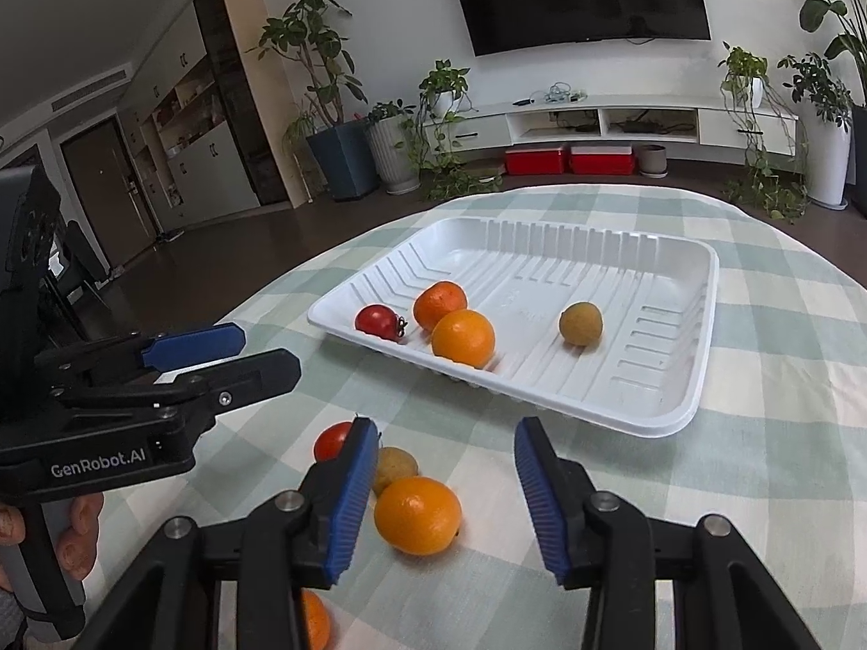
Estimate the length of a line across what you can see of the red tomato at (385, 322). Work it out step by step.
True span ≈ 3.5 cm
Opposite edges: (358, 313), (404, 329)
Span in the image = √((404 − 358)² + (329 − 313)²) = 49 px
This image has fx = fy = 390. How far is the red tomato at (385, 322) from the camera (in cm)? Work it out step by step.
Distance from the camera = focal length × true span / span in the image = 390 × 3.5 / 49 = 27.9 cm
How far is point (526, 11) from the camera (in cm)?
159.1
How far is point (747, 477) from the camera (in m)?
0.14
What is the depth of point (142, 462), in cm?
8.5
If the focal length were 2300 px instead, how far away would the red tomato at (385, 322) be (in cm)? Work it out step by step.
Distance from the camera = focal length × true span / span in the image = 2300 × 3.5 / 49 = 164.3 cm
